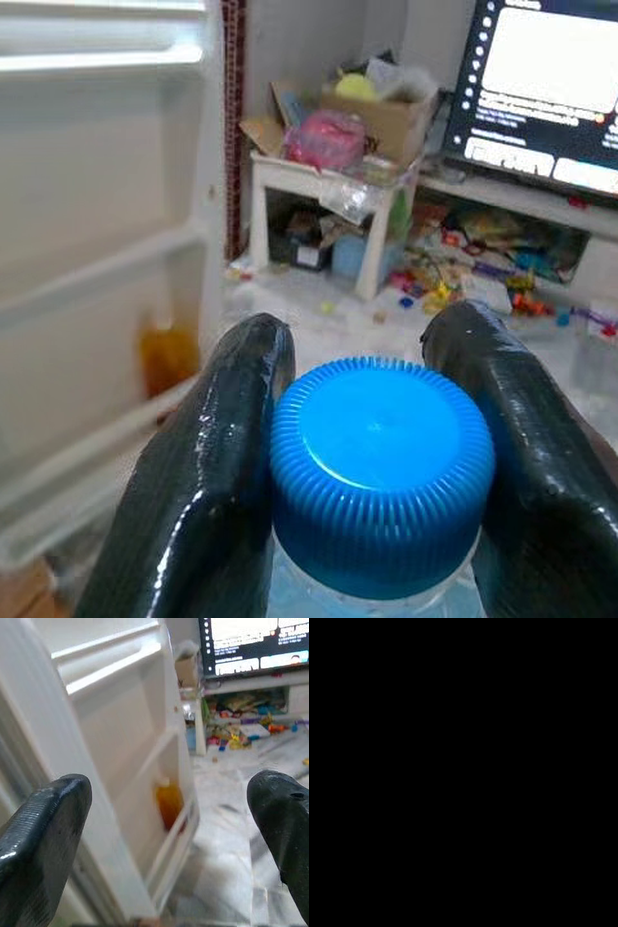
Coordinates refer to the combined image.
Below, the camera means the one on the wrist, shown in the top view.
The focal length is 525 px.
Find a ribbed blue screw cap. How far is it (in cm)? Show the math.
Position in the image: (379, 458)
Edges: (272, 478), (492, 478)
Span in pixels = 492 - 272 = 220 px
True span ~ 2.7 cm
Depth = focal length * true span / span in pixels = 525 * 2.7 / 220 = 6.4 cm
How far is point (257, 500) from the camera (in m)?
0.060
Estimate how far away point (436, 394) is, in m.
0.073
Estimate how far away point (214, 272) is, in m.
0.732
